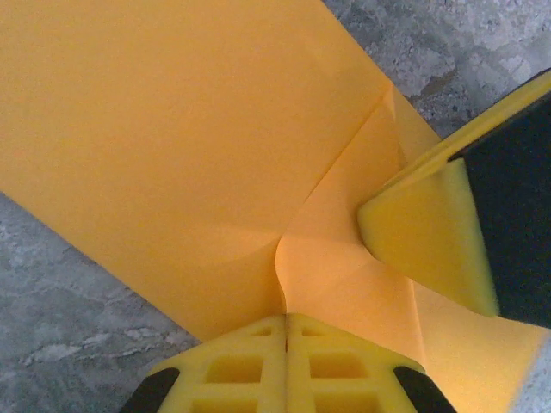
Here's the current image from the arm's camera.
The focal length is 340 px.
Operator: Based on this photo, what's the distance between point <265, 100> and the sheet near <173, 129>?
Options: 1.1 inches | 0.5 inches
Robot: 1.1 inches
Operator: What is the Euclidean distance between point <44, 114> and point <34, 107>?
Robot: 0.1 inches
Operator: What is the direct line distance between point <21, 168> and point <124, 118>?
Options: 2.0 inches | 1.0 inches
Robot: 1.0 inches
Operator: Along the viewing direction, how far away is point <21, 168>?
Options: 3.0 inches | 1.4 inches
Robot: 3.0 inches
Operator: Range to the sheet near <173, 129>?
Options: 6.0 inches | 3.4 inches
Robot: 3.4 inches
Operator: Distance of point <76, 284> from camera < 5.7 inches?
Options: No | Yes
Robot: Yes
